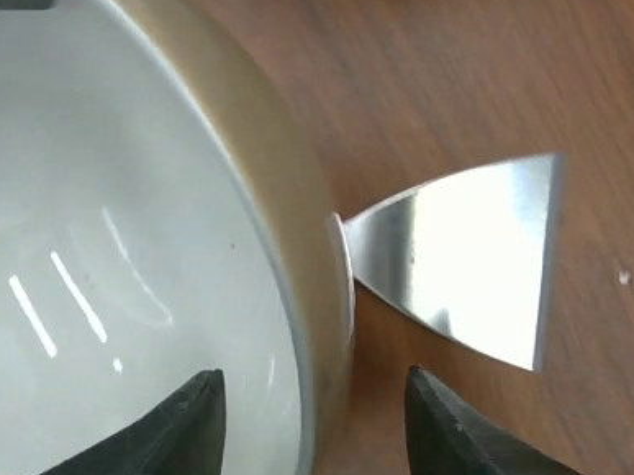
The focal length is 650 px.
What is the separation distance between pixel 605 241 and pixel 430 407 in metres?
0.18

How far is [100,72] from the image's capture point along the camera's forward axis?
0.18 m

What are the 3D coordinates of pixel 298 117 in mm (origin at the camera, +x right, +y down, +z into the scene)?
(-8, -54, 299)

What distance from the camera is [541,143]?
0.893 feet

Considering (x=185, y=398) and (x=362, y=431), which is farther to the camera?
(x=362, y=431)

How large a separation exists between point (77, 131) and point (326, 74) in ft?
0.44

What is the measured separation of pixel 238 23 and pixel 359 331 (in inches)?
6.04

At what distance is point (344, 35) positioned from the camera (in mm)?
298

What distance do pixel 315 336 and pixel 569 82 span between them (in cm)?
20.2

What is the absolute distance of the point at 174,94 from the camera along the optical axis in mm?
112

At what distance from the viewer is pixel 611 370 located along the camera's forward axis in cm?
25.6

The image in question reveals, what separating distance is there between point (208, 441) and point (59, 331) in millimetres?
114

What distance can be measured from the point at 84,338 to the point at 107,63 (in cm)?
9.2

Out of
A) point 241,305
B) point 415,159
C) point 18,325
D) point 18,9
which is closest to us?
point 18,9

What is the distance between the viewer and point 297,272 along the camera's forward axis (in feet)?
0.38

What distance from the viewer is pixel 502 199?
27.2 centimetres

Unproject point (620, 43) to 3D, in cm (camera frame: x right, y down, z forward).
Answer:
(12.3, -7.8, 26.8)

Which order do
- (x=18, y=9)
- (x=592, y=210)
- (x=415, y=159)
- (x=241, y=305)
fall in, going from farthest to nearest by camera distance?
(x=415, y=159)
(x=592, y=210)
(x=241, y=305)
(x=18, y=9)

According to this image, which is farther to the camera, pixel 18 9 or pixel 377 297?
pixel 377 297

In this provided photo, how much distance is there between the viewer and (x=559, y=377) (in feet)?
0.85

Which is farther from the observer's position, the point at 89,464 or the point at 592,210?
the point at 592,210

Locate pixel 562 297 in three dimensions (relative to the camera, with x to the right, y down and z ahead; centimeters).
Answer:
(10.1, 2.5, 26.4)

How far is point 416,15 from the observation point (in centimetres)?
29.0
